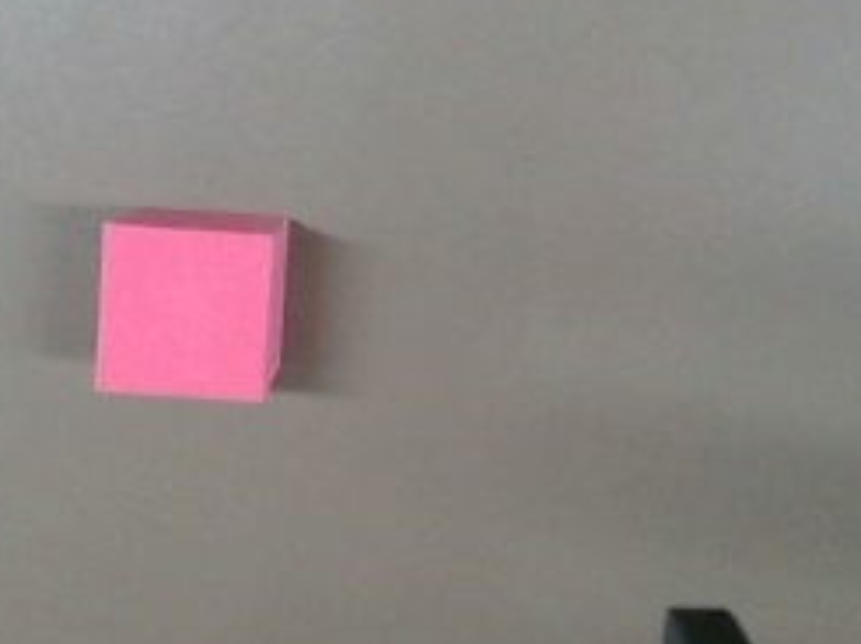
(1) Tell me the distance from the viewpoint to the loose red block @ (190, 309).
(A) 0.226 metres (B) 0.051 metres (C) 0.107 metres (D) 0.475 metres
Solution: (D) 0.475 metres
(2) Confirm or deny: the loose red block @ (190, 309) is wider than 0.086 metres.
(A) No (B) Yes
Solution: (A) No
